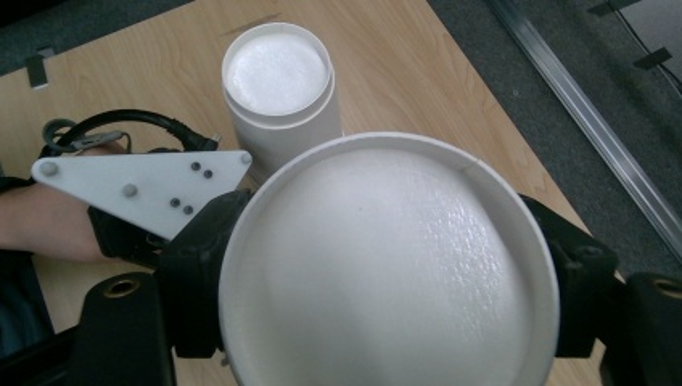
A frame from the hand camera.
the camera and the surface at 354,322 more than 190 millimeters apart?
Answer: No
Tell me how far into the scene the surface at 148,174 sits, measured from the camera. Roughly is fine.
Answer: 168 millimeters
How distant is the surface at 415,16 from the surface at 494,251? Roughly is fine.
Answer: 498 millimeters
